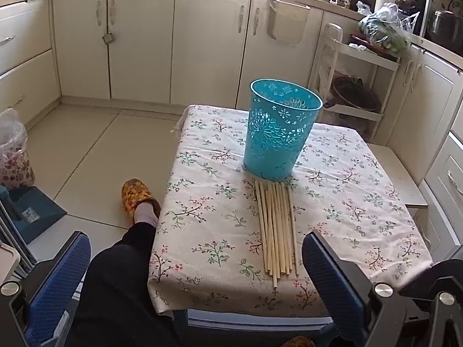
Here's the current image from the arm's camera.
Pushing the yellow slipper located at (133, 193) to the teal basket located at (282, 110) moves it, in depth from the camera, closer
Relative to the teal basket located at (282, 110), the yellow slipper is on the left in the image.
The answer for where the yellow slipper is vertically in the image relative to the teal basket located at (282, 110) is down.
